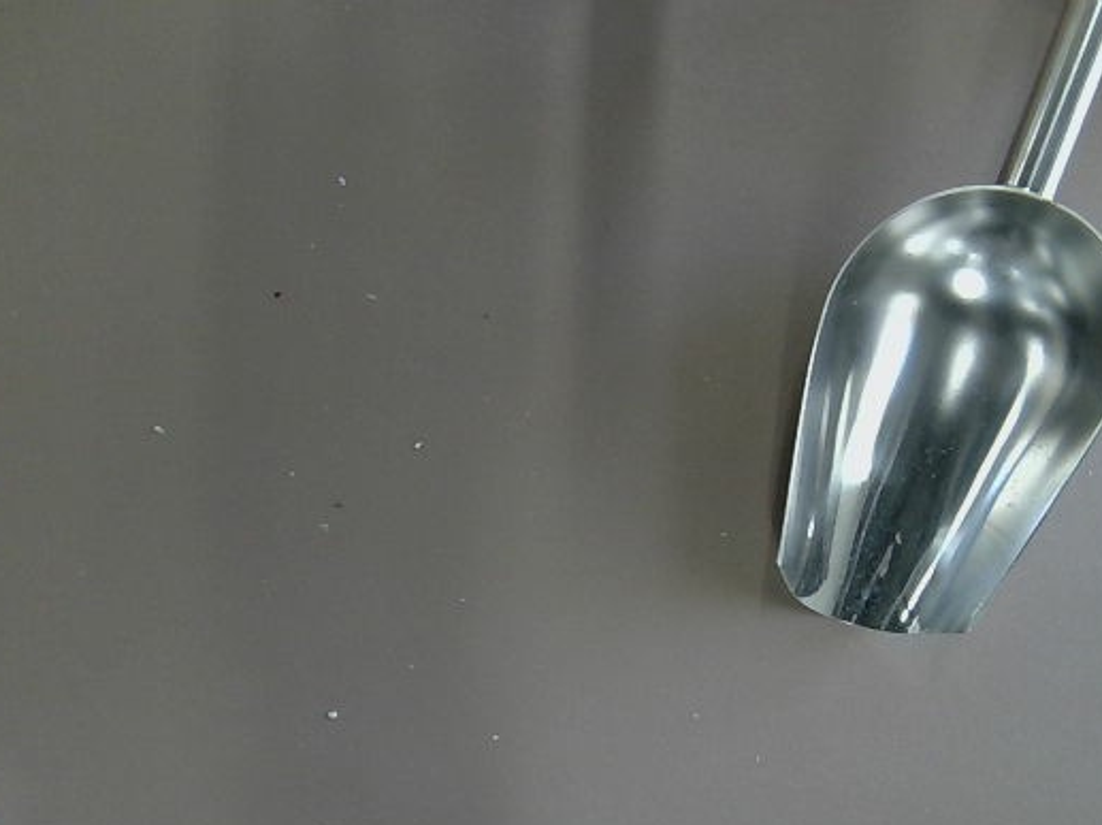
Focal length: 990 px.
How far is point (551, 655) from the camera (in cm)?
34.4
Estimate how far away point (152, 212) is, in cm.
33.0
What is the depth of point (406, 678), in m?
0.34
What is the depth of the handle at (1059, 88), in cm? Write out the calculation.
Real size ≈ 1.7 cm
Endpoints: (1038, 80), (1089, 101)
Size in the image = √((1089 − 1038)² + (101 − 80)²) = 55 px
Distance = focal length × real size ÷ size in the image = 990 × 1.7 ÷ 55 = 30.6 cm
